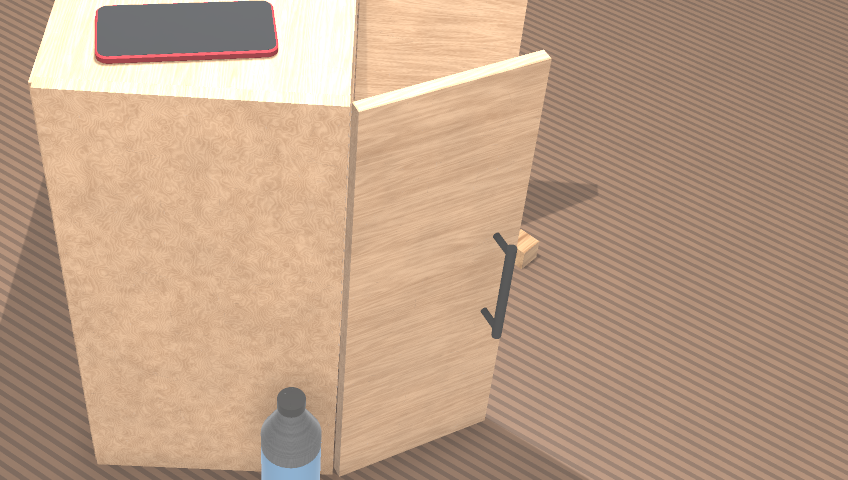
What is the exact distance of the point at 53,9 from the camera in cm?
119.4

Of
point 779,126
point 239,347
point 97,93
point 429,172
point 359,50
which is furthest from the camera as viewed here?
point 779,126

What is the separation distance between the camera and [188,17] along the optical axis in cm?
118.8

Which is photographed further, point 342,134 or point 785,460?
point 785,460

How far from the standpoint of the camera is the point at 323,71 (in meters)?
1.16

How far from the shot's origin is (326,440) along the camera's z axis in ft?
4.88

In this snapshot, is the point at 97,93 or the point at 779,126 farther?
the point at 779,126

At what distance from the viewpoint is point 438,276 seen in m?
1.35

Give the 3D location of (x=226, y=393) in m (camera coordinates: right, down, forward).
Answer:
(-0.214, 0.166, 1.424)

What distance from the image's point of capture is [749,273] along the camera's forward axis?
1.81 metres

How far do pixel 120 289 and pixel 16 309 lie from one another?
43.0cm

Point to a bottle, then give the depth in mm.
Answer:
(291, 440), 1377 mm

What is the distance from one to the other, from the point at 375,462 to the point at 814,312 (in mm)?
647

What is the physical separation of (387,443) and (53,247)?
0.55 m

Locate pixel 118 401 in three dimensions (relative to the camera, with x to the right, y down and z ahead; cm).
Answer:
(-33.3, 17.6, 143.4)

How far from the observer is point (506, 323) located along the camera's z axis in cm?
171.8

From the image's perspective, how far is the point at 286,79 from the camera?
1151 mm

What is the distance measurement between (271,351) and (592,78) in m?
0.91
